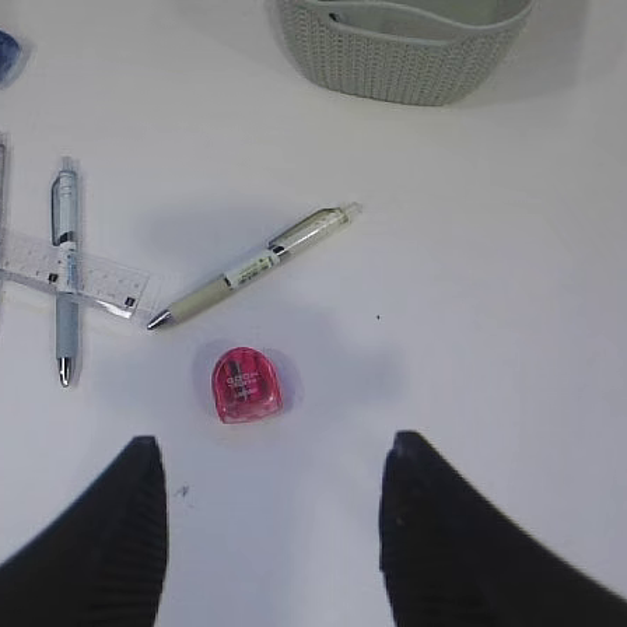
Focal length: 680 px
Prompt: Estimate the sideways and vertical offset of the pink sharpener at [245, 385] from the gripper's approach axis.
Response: Left 0.9 centimetres, then down 12.2 centimetres

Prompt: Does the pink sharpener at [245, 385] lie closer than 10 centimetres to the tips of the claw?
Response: No

